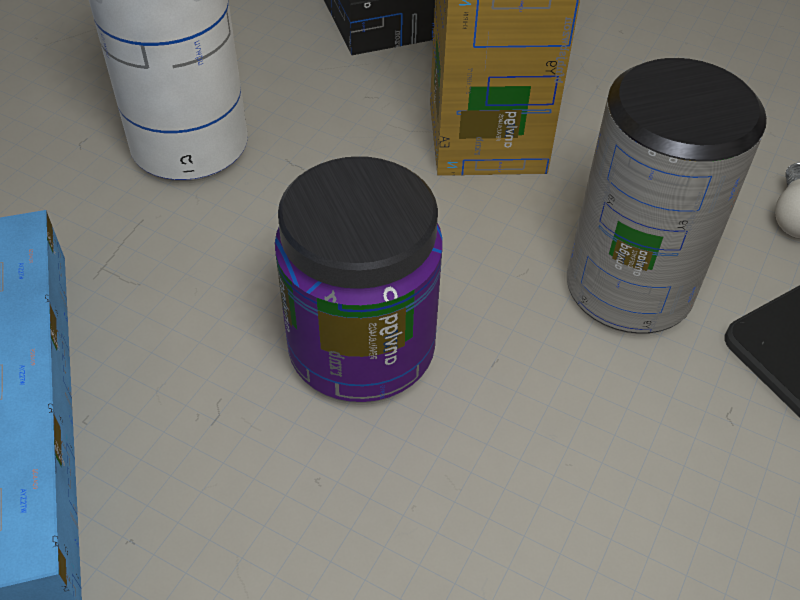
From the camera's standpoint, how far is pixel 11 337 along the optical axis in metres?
0.410

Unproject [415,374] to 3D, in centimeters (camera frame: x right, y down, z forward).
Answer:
(0.7, 3.5, 43.0)

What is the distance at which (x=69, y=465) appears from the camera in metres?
0.399

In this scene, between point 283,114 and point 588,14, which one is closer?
point 283,114

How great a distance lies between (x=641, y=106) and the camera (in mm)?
385

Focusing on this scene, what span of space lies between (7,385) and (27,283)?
5.7 centimetres

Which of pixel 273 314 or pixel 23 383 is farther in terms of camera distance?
pixel 273 314

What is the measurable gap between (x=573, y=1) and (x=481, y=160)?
0.108m

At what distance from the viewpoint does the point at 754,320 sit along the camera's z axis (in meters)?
0.460

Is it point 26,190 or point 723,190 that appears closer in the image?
point 723,190

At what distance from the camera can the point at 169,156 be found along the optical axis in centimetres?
50.8

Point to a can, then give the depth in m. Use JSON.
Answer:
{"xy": [661, 191], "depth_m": 0.387}

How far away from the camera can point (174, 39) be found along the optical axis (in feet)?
1.484

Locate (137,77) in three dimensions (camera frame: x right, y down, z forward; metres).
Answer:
(-0.133, -0.112, 0.469)

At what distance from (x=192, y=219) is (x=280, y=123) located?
0.092m

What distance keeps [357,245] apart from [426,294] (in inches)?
1.64

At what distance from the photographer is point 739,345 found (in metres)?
0.450

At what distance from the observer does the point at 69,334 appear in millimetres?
458
